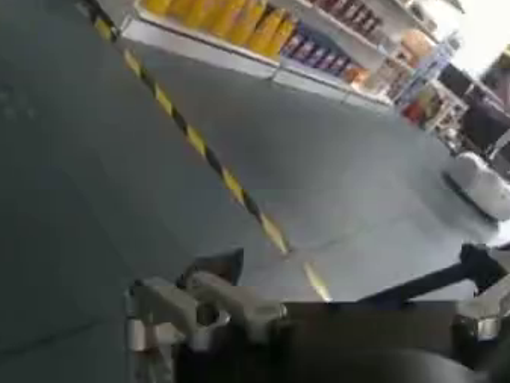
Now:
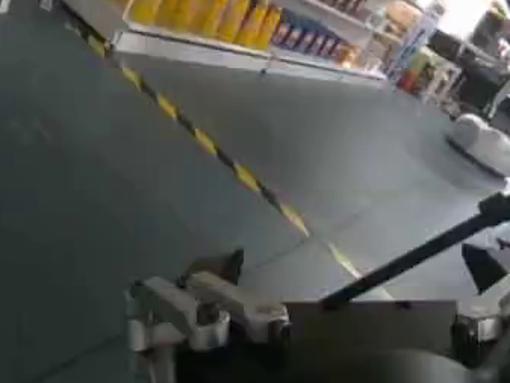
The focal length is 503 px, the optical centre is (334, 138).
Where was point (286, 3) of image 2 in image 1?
[302, 15]
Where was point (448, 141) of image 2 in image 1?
[445, 177]
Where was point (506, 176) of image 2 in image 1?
[498, 220]
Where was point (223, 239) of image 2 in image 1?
[200, 247]
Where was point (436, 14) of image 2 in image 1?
[451, 48]
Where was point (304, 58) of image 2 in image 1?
[313, 72]
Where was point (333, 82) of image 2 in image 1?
[338, 100]
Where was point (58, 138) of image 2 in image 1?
[43, 116]
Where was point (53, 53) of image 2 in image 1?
[57, 30]
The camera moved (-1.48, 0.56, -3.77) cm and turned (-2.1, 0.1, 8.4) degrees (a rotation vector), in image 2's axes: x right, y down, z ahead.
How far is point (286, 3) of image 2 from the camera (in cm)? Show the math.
Same point in image 1: (302, 15)
Lens distortion: small
Corrected for the turn = (302, 15) rotated by (2.1, -0.1, -8.4) degrees = (282, 1)
Parallax in x = 282 − 286 = -4 px, too small to triangulate
Estimated depth ≈ 259.2 cm
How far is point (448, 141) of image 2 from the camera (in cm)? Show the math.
Same point in image 1: (445, 177)
Lens distortion: small
Corrected for the turn = (445, 177) rotated by (2.1, -0.1, -8.4) degrees = (447, 142)
Parallax in x = 447 − 448 = -1 px, too small to triangulate
Estimated depth ≈ 421.9 cm
